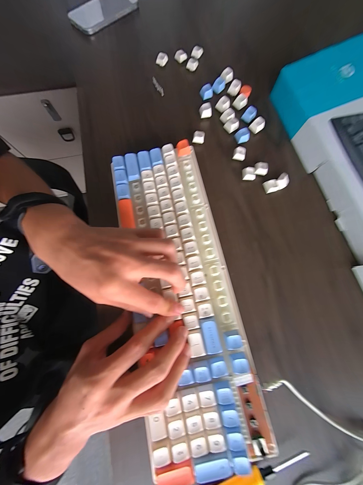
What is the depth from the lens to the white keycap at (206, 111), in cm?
30.3
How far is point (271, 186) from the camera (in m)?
0.266
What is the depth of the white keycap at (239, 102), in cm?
31.1
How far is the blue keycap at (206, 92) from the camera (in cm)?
31.6
